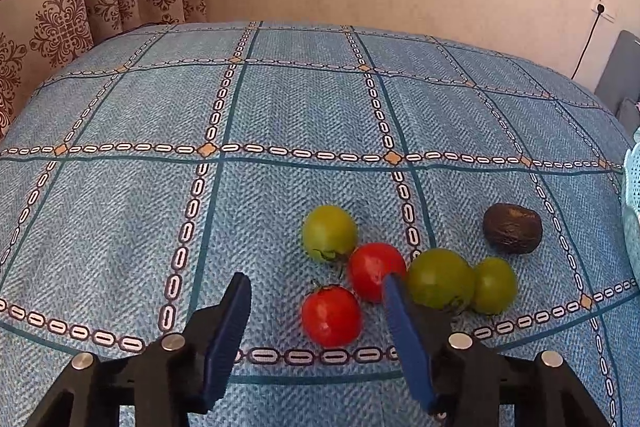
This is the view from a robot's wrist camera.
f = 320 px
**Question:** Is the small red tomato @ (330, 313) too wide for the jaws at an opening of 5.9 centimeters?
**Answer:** nope

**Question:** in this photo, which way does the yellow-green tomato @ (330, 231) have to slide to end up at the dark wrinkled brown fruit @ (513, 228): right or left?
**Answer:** right

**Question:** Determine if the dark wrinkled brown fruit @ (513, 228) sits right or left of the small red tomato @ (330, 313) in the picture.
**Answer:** right

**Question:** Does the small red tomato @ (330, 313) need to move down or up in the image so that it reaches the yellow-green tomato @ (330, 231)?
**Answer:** up

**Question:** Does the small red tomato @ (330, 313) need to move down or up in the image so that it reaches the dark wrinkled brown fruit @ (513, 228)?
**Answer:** up

